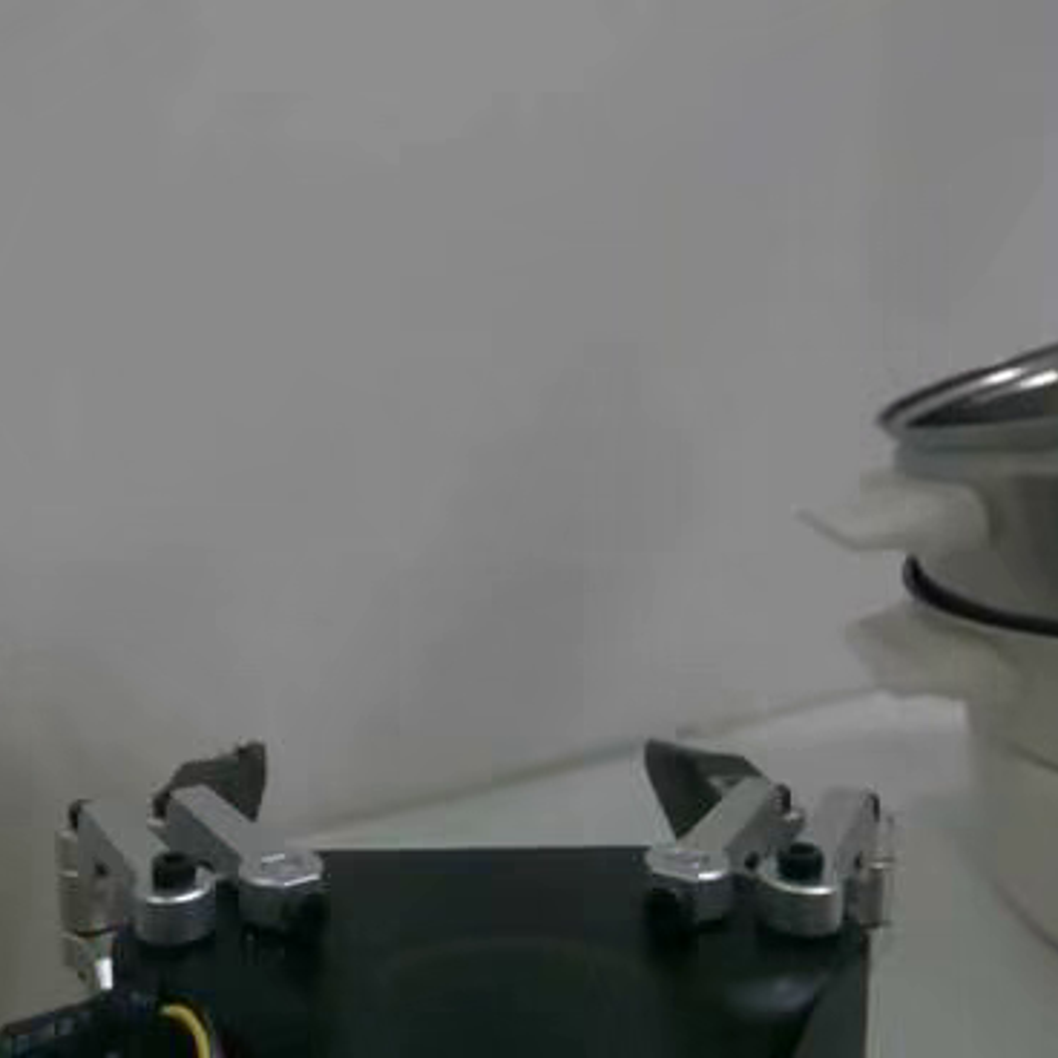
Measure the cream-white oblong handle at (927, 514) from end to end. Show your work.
Real span: about 6.0 cm
Edges: (827, 506), (987, 520)
Span in the image = sqrt((987 - 827)^2 + (520 - 506)^2) = 161 px
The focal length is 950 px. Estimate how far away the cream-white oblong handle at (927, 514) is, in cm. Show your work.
Distance = focal length * real span / span in the image = 950 * 6.0 / 161 = 35.4 cm
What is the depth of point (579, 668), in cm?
69.4
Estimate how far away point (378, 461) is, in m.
0.689
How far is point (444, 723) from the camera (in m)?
0.713
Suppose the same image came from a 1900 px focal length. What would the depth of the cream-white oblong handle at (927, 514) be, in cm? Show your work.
Distance = focal length * real span / span in the image = 1900 * 6.0 / 161 = 70.8 cm
